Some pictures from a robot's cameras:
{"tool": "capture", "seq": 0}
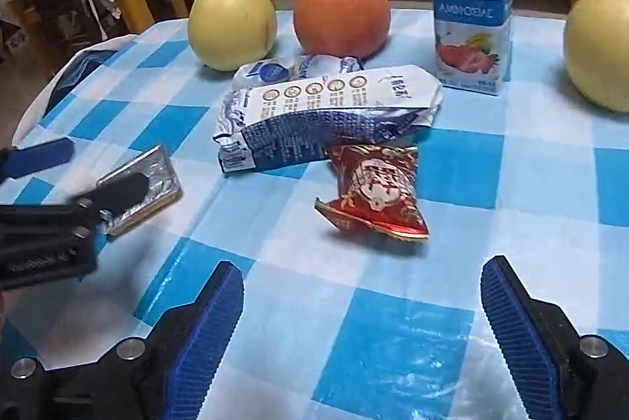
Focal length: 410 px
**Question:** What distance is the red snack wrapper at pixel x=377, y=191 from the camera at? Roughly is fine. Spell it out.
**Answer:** nineteen centimetres

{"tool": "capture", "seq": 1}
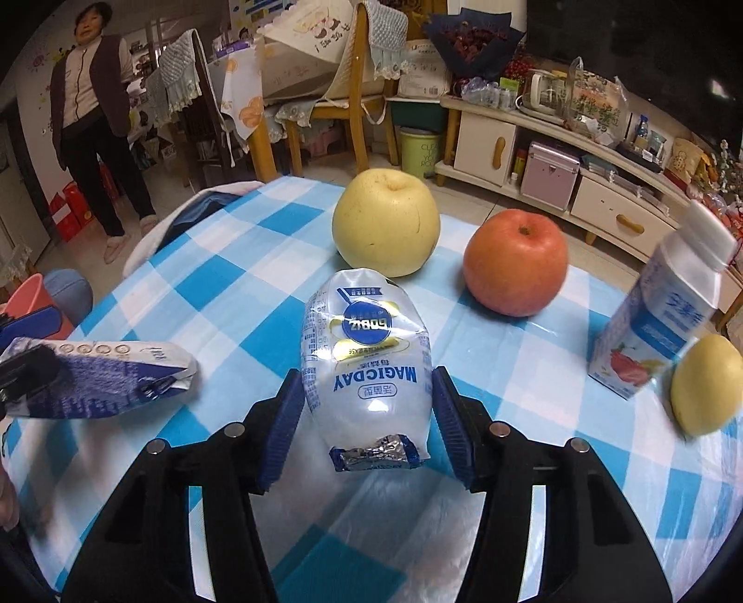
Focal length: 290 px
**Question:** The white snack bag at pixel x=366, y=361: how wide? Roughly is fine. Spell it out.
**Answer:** five centimetres

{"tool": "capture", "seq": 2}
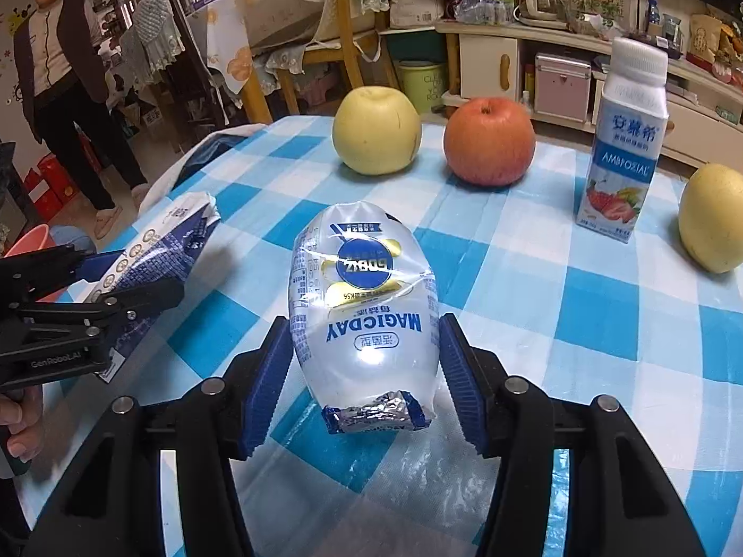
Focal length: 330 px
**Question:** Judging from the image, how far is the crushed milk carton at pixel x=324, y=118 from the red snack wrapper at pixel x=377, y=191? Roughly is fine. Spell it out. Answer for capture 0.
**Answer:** six centimetres

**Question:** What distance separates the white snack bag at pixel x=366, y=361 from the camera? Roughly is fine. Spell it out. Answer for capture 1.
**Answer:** eleven centimetres

